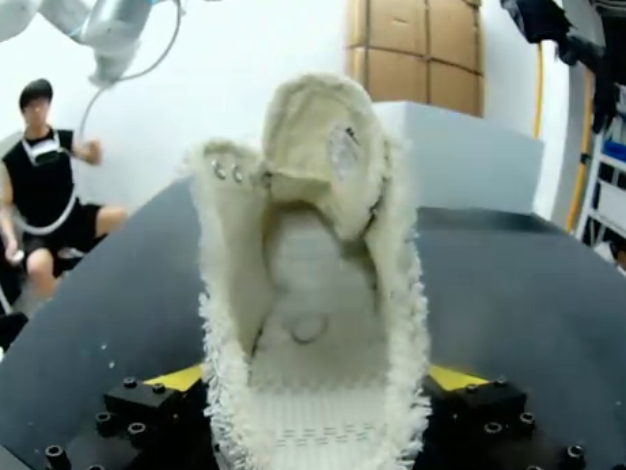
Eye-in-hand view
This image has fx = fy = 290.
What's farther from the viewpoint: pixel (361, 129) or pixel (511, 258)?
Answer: Pixel (511, 258)
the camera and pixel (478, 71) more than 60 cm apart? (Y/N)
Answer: Y
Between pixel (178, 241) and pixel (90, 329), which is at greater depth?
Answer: Pixel (178, 241)
